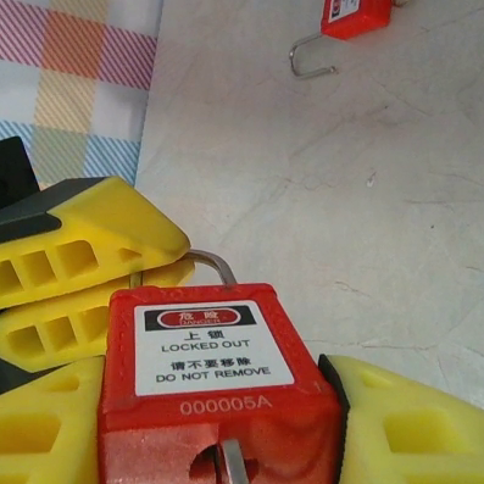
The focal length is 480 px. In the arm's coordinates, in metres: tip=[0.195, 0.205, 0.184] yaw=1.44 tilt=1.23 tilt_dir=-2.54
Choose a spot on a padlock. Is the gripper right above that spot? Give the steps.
Padlock: at (218, 400)
Going straight down, the gripper lands at: (216, 387)
Gap right in the picture ≈ 0.015 m
Gap up in the picture ≈ -0.001 m
Picture right, in the arm's axes = (cos(yaw), sin(yaw)) = (cos(1.44), sin(1.44)) = (0.130, 0.991)
Picture up, in the arm's axes = (-sin(yaw), cos(yaw)) = (-0.991, 0.130)
Move = gap right × picture right + gap up × picture up = 0.015 × (0.130, 0.991) + (-0.001) × (-0.991, 0.130) = (0.003, 0.015) m
Goal = tip + move = (0.195, 0.205) + (0.003, 0.015) = (0.198, 0.220) m
Distance to move = √(0.003² + 0.015²) = 0.015 m
Lined up (within 0.02 m)? 0.015 < 0.02, so yes
